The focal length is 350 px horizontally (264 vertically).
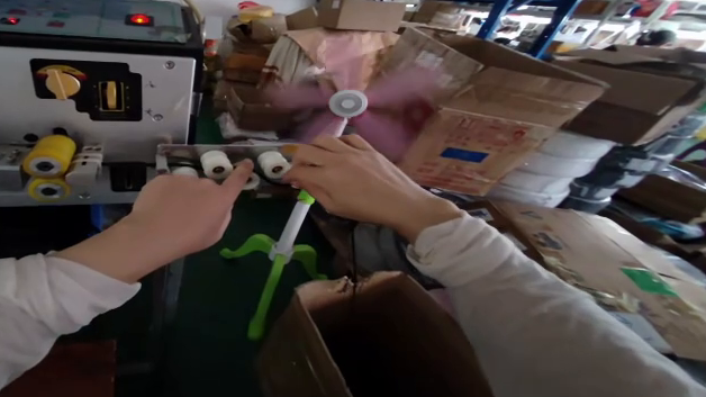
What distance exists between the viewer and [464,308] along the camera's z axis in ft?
1.107

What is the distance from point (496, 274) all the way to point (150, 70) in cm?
35.6

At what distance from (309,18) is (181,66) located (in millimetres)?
2839

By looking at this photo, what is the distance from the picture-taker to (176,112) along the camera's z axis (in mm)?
323

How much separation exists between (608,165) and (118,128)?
1.856m

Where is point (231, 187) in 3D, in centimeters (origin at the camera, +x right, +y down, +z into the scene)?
(-10.9, -0.9, 32.0)

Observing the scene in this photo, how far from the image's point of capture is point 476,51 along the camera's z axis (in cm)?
133.5

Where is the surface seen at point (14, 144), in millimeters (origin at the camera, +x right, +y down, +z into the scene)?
(-331, -60, 266)

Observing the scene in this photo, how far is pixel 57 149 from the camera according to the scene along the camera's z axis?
9.99 inches

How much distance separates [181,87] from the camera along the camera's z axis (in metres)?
0.302

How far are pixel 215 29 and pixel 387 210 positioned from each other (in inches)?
126.10

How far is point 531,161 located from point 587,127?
19.2 centimetres

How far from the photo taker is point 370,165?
1.110 feet

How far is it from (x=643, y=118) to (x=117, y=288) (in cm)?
141.9

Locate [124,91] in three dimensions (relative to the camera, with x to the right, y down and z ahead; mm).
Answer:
(-212, -130, 278)

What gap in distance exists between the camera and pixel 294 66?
6.547 ft

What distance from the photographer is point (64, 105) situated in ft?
0.853

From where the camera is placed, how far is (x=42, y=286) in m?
0.194
